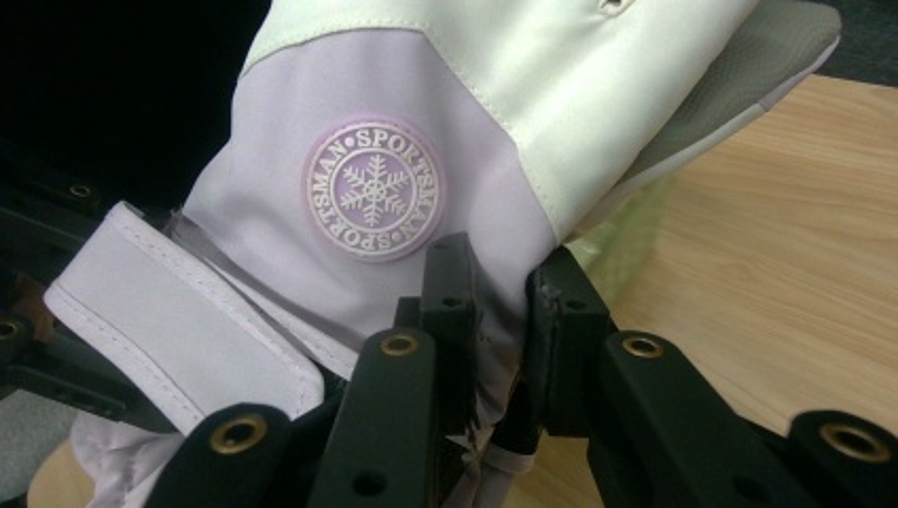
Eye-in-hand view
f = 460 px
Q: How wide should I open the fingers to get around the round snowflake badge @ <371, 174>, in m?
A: 0.026
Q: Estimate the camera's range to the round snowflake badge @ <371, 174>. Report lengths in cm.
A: 9.1
